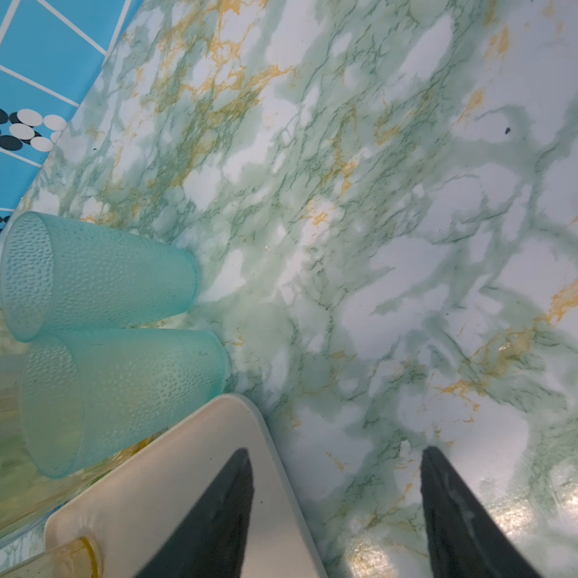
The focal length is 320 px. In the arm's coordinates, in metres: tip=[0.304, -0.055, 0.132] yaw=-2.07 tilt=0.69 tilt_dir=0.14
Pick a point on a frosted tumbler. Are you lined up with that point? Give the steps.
Frosted tumbler: at (85, 275)
Spot straight below the gripper: (418, 378)
Error right in the picture ≈ -0.188 m
Error up in the picture ≈ 0.061 m
Picture right, in the arm's axes = (cos(yaw), sin(yaw)) = (cos(-2.07), sin(-2.07)) = (-0.479, -0.878)
Picture up, in the arm's axes = (-sin(yaw), cos(yaw)) = (0.878, -0.479)
Move = error right × picture right + error up × picture up = -0.188 × (-0.479, -0.878) + 0.061 × (0.878, -0.479) = (0.144, 0.136) m
Target = tip + move = (0.304, -0.055) + (0.144, 0.136) = (0.448, 0.081) m
Length of the move = √(0.144² + 0.136²) = 0.198 m
Lined up (within 0.02 m)? 0.198 ≥ 0.02, so no
